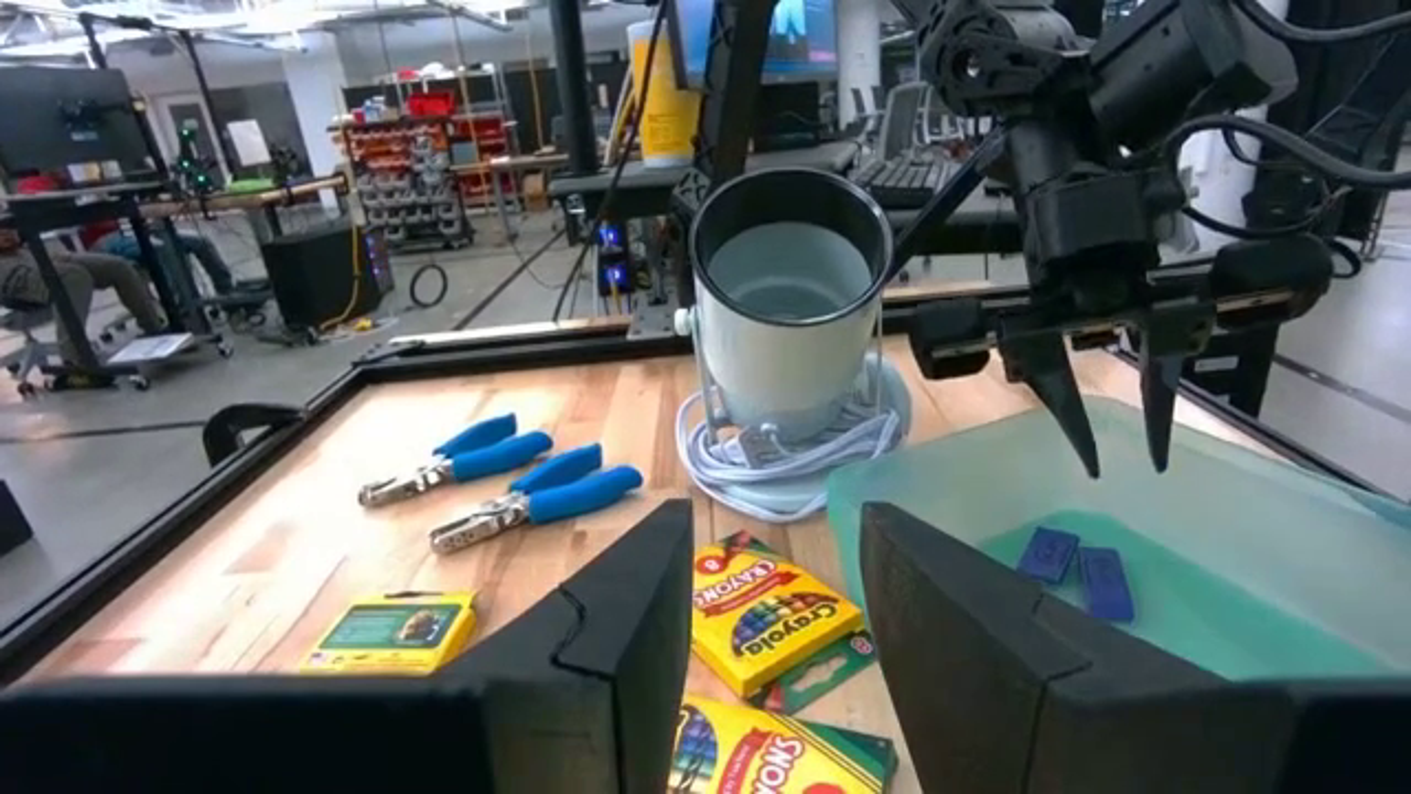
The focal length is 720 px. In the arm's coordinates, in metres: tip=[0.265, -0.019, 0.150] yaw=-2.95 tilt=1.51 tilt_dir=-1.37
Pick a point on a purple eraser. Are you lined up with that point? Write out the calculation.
Purple eraser: at (1099, 561)
Spot straight below the gripper: below the image
Offset right in the image ~ 0.168 m
Offset up in the image ~ 0.203 m
Image right, in the arm's axes = (cos(yaw), sin(yaw)) = (cos(-2.95), sin(-2.95)) = (-0.982, -0.190)
Image up, in the arm's axes = (-sin(yaw), cos(yaw)) = (0.190, -0.982)
Move = offset right * image right + offset up * image up = 0.168 * (-0.982, -0.190) + 0.203 * (0.190, -0.982) = (-0.126, -0.231) m
Target = tip + move = (0.265, -0.019) + (-0.126, -0.231) = (0.139, -0.250) m
Distance to move = sqrt((-0.126)**2 + (-0.231)**2) = 0.263 m
Lined up (within 0.02 m)? 0.263 >= 0.02, so no
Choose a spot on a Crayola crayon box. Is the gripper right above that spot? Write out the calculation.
Crayola crayon box: at (772, 616)
Spot straight below the gripper: below the image
Offset right in the image ~ 0.003 m
Offset up in the image ~ 0.176 m
Image right, in the arm's axes = (cos(yaw), sin(yaw)) = (cos(-2.95), sin(-2.95)) = (-0.982, -0.190)
Image up, in the arm's axes = (-sin(yaw), cos(yaw)) = (0.190, -0.982)
Move = offset right * image right + offset up * image up = 0.003 * (-0.982, -0.190) + 0.176 * (0.190, -0.982) = (0.030, -0.173) m
Target = tip + move = (0.265, -0.019) + (0.030, -0.173) = (0.295, -0.192) m
Distance to move = sqrt(0.030**2 + (-0.173)**2) = 0.176 m
Lined up (within 0.02 m)? 0.176 >= 0.02, so no
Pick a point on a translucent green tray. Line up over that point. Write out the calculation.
Translucent green tray: at (1266, 550)
Spot straight below the gripper: below the image
Offset right in the image ~ 0.230 m
Offset up in the image ~ 0.179 m
Image right, in the arm's axes = (cos(yaw), sin(yaw)) = (cos(-2.95), sin(-2.95)) = (-0.982, -0.190)
Image up, in the arm's axes = (-sin(yaw), cos(yaw)) = (0.190, -0.982)
Move = offset right * image right + offset up * image up = 0.230 * (-0.982, -0.190) + 0.179 * (0.190, -0.982) = (-0.192, -0.219) m
Target = tip + move = (0.265, -0.019) + (-0.192, -0.219) = (0.073, -0.238) m
Distance to move = sqrt((-0.192)**2 + (-0.219)**2) = 0.291 m
Lined up before the move (within 0.02 m)? 0.291 >= 0.02, so no
